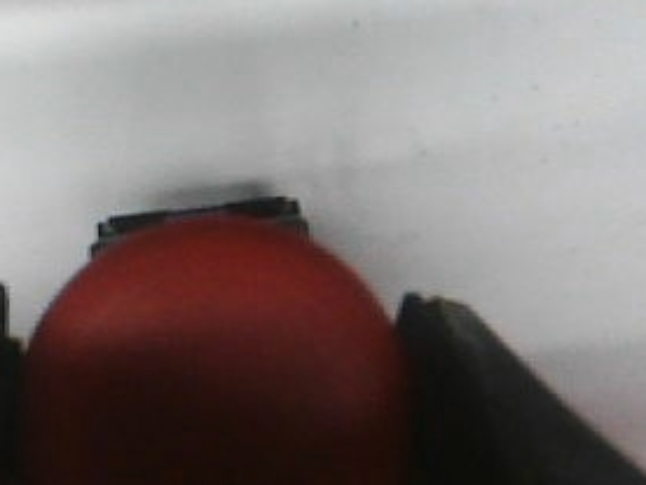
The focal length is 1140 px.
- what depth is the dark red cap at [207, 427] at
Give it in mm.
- 105 mm
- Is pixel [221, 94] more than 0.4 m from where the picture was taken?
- no
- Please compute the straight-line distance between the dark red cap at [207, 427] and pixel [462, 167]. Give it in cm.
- 10.1 cm
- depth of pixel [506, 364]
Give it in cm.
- 10.4 cm
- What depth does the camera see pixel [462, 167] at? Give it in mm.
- 195 mm
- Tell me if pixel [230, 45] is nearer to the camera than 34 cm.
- yes
